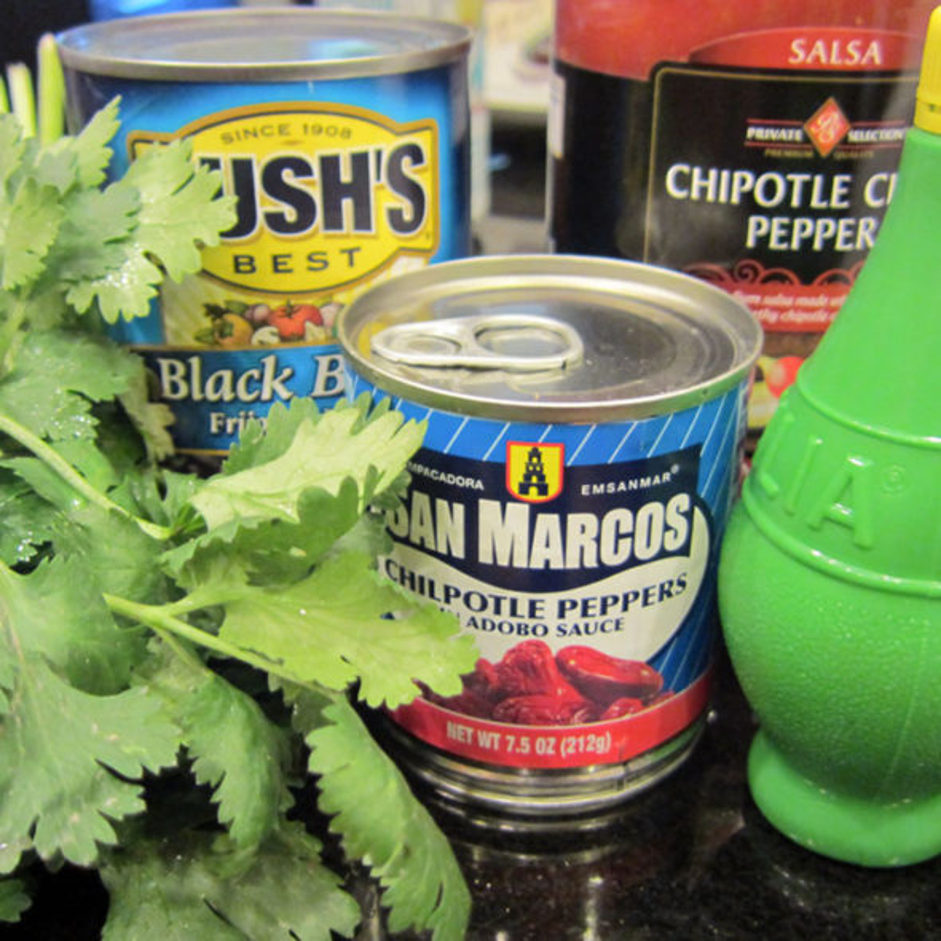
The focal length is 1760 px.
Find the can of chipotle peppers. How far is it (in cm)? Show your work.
Location: (559, 514)
Opposite edges: (554, 255), (568, 811)
Apparent span = sqrt((568 - 554)^2 + (811 - 255)^2) = 556 px
True span: about 8.6 cm
Depth = focal length * true span / apparent span = 1760 * 8.6 / 556 = 27.2 cm
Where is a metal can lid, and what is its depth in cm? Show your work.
Location: (531, 342)
Opposite edges: (337, 329), (761, 342)
Apparent span = sqrt((761 - 337)^2 + (342 - 329)^2) = 424 px
True span: about 7.0 cm
Depth = focal length * true span / apparent span = 1760 * 7.0 / 424 = 29.1 cm
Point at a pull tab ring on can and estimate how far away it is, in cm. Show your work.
Location: (482, 343)
Opposite edges: (370, 343), (582, 343)
Apparent span = 582 - 370 = 212 px
True span: about 3.5 cm
Depth = focal length * true span / apparent span = 1760 * 3.5 / 212 = 29.1 cm
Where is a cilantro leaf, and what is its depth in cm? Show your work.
Location: (353, 632)
Opposite edges: (206, 587), (474, 661)
Apparent span = sqrt((474 - 206)^2 + (661 - 587)^2) = 278 px
True span: about 3.9 cm
Depth = focal length * true span / apparent span = 1760 * 3.9 / 278 = 24.7 cm
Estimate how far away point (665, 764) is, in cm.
29.2
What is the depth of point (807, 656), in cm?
25.6
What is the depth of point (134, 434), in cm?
31.1
